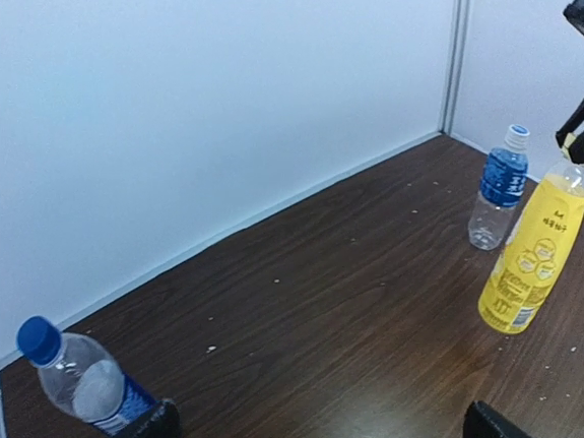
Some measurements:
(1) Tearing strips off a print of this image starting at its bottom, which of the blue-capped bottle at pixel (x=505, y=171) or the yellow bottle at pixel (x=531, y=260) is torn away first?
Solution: the yellow bottle
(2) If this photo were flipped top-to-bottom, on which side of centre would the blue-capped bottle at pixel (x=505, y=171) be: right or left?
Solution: right
